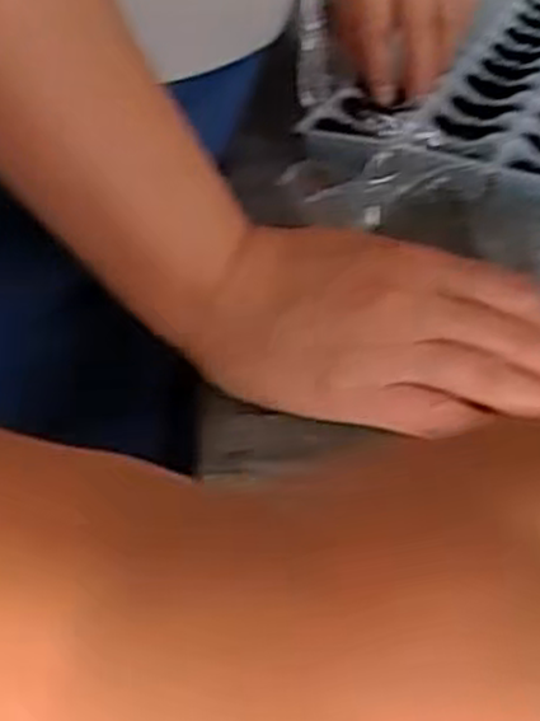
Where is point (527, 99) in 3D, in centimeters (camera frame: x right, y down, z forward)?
(13.2, -13.4, 48.9)

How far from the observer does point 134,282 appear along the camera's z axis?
0.341 meters

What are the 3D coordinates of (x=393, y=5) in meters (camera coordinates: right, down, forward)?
(0.060, -0.174, 0.466)

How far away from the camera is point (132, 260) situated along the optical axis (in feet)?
1.101

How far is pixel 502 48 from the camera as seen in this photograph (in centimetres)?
55.8

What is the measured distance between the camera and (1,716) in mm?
151

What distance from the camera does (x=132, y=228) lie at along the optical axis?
1.080 feet

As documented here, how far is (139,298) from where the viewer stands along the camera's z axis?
0.346m

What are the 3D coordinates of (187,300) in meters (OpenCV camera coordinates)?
(-0.029, -0.022, 0.345)

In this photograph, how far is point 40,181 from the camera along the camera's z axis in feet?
1.045

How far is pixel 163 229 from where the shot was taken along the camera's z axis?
330 millimetres

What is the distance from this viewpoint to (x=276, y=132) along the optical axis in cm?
50.0
